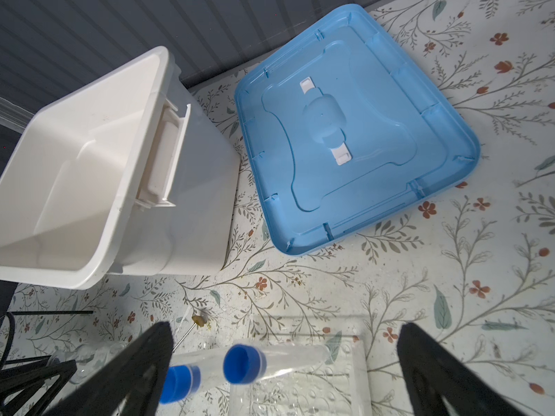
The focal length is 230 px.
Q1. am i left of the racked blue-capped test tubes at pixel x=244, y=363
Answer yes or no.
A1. No

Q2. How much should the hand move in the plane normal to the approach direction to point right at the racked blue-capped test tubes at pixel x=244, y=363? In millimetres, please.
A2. You'd move 19 mm to the left and 29 mm down.

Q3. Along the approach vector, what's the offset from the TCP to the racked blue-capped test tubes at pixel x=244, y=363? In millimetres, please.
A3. Estimated 7 mm.

